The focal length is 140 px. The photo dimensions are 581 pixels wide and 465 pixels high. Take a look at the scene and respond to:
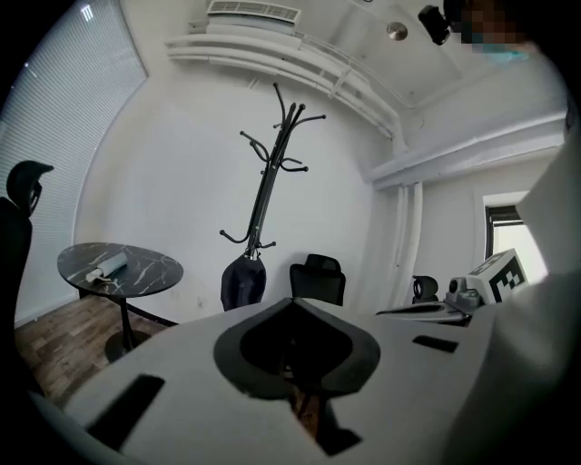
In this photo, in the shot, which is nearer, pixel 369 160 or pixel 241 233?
pixel 241 233

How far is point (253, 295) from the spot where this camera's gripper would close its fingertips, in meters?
0.355

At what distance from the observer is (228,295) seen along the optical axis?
0.376m

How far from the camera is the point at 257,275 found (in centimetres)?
41.7

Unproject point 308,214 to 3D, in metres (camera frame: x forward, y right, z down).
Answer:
(1.254, 0.164, -0.157)

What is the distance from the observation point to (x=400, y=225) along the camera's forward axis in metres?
1.199

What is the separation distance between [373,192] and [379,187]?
90 millimetres

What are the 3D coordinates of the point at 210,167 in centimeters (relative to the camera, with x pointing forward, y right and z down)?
(101.8, -69.0, -55.3)

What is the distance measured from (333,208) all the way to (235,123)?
4.223ft

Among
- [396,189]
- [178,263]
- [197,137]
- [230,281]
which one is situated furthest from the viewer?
[396,189]

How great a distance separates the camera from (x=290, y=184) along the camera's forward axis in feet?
3.965

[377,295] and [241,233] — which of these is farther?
[377,295]

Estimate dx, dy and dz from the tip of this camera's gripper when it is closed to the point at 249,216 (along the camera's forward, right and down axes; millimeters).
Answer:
(998, -351, -179)

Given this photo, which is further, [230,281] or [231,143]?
[231,143]

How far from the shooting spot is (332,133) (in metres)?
1.356

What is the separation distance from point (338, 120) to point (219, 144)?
1427 mm

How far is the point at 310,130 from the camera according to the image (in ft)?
4.180

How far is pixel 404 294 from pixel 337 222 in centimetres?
96.7

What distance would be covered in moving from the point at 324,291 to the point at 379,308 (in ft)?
2.278

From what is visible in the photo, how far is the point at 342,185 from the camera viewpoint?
54.22 inches

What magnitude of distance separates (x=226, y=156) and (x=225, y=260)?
2.942ft

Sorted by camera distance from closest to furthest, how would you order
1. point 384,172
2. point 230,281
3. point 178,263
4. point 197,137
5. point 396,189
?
point 230,281 → point 178,263 → point 197,137 → point 384,172 → point 396,189

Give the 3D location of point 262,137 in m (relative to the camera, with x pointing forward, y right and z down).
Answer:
(1.140, -0.262, -0.897)

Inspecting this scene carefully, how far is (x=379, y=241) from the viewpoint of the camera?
1478 millimetres

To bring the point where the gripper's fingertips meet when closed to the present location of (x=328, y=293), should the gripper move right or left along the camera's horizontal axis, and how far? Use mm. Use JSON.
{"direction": "right", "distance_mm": 314}

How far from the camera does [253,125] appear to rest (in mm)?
1117

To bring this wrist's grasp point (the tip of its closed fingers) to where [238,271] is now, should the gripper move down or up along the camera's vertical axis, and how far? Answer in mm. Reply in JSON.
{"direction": "down", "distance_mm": 66}
